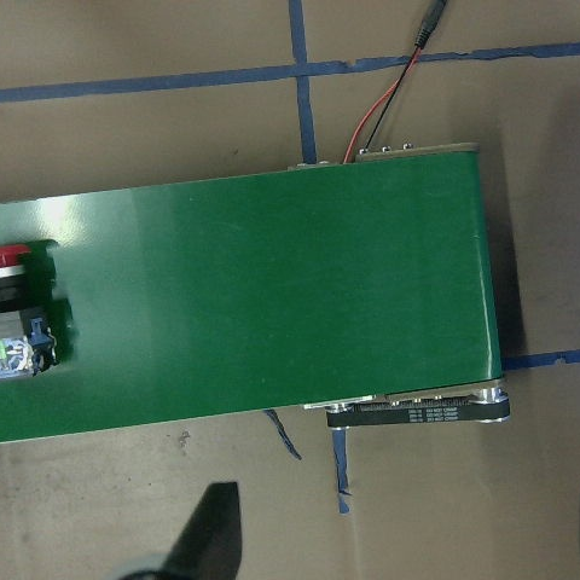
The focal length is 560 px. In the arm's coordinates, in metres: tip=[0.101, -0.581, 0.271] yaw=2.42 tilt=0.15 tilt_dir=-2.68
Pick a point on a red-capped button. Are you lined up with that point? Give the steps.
Red-capped button: pixel (3, 256)
Where the gripper would land: (368, 390)
Error right in the picture ~ -0.218 m
Error up in the picture ~ 0.087 m
Picture right, in the arm's axes = (cos(yaw), sin(yaw)) = (cos(2.42), sin(2.42)) = (-0.751, 0.661)
Picture up, in the arm's axes = (-sin(yaw), cos(yaw)) = (-0.661, -0.751)
Move = error right * picture right + error up * picture up = -0.218 * (-0.751, 0.661) + 0.087 * (-0.661, -0.751) = (0.106, -0.209) m
Goal = tip + move = (0.101, -0.581) + (0.106, -0.209) = (0.207, -0.790) m
Length of the move = sqrt(0.106**2 + (-0.209)**2) = 0.234 m
Lined up (within 0.02 m)? 0.234 >= 0.02, so no
